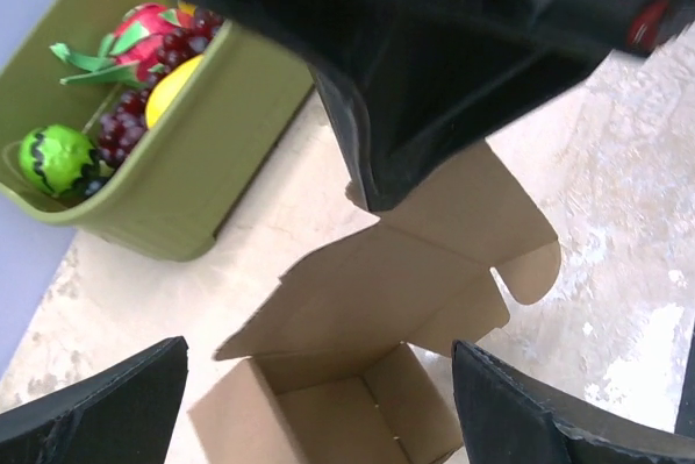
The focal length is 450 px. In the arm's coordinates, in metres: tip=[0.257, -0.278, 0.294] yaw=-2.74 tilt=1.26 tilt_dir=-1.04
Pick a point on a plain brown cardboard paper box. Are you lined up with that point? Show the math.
Plain brown cardboard paper box: pixel (323, 429)
Going straight down, the gripper lands at: (437, 412)
Offset right in the image ≈ -0.061 m
Offset up in the image ≈ -0.015 m
Image right, in the arm's axes = (cos(yaw), sin(yaw)) = (cos(-2.74), sin(-2.74)) = (-0.920, -0.391)
Image up, in the arm's axes = (-sin(yaw), cos(yaw)) = (0.391, -0.920)
Move = offset right × image right + offset up × image up = -0.061 × (-0.920, -0.391) + (-0.015) × (0.391, -0.920) = (0.050, 0.038) m
Target = tip + move = (0.257, -0.278) + (0.050, 0.038) = (0.307, -0.240) m
Distance to move = √(0.050² + 0.038²) = 0.063 m
Lined up (within 0.02 m)? 0.063 ≥ 0.02, so no
